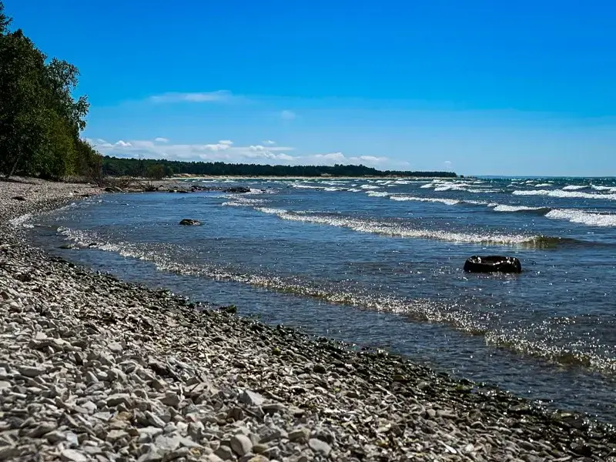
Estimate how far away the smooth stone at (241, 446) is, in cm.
470.5
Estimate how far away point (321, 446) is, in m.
5.006
